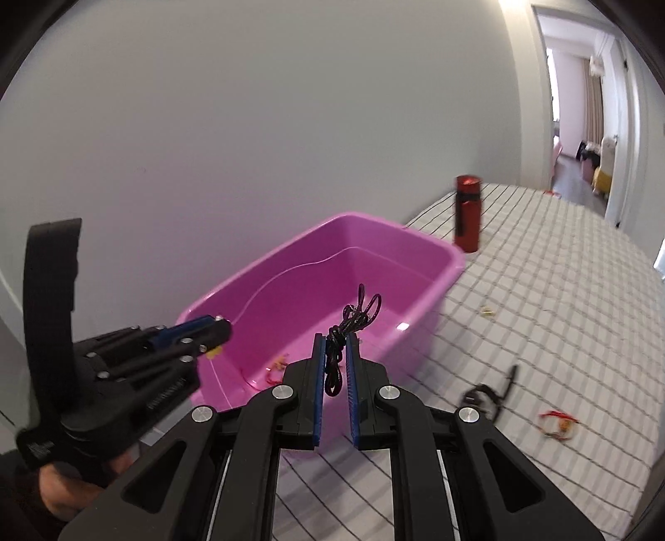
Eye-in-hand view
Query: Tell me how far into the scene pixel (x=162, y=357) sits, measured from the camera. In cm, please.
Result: The depth is 11.7 cm.
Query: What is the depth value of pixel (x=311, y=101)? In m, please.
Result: 0.403 m.
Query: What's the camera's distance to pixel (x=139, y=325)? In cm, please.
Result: It's roughly 36.6 cm from the lens.
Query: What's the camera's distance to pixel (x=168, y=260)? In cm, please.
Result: Somewhere near 37.0 cm.
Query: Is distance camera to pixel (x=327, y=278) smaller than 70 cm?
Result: Yes
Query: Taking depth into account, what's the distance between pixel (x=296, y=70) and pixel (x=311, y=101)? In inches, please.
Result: Just about 2.9 in.
